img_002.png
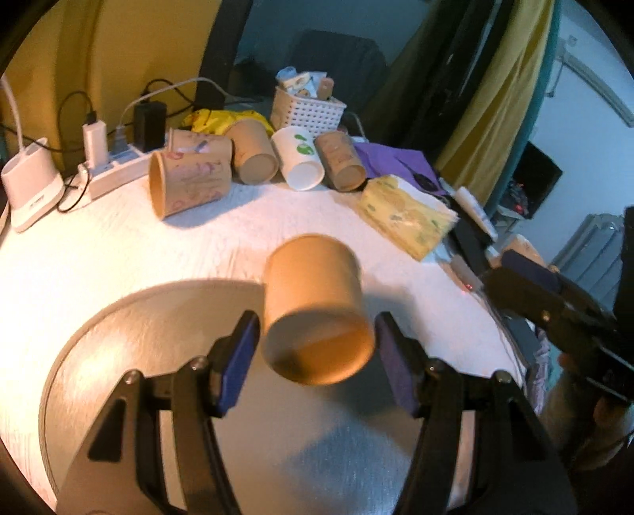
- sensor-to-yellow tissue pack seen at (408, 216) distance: 29.1 centimeters.
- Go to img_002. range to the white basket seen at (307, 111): 32.4 centimeters.
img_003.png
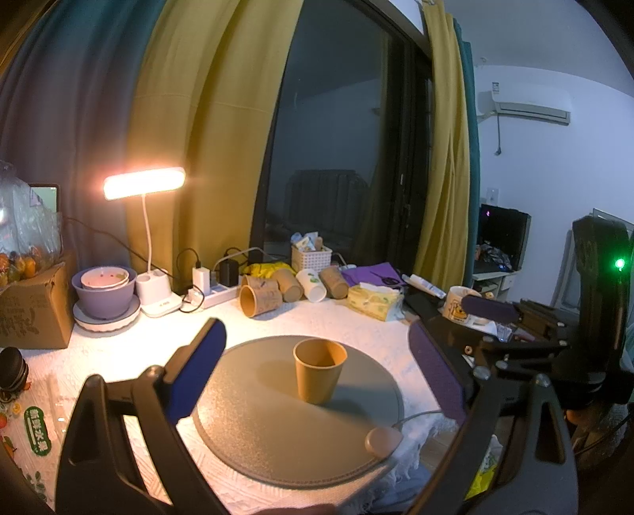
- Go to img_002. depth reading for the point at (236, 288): 20.0 centimeters.
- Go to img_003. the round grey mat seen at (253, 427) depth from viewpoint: 24.7 centimeters.
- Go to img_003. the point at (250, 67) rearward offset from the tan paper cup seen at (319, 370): 24.4 centimeters.
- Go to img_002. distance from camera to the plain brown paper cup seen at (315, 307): 10.9 centimeters.
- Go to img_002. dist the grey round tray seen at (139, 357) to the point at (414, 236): 31.6 centimeters.
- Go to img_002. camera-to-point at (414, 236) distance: 29.3 centimeters.
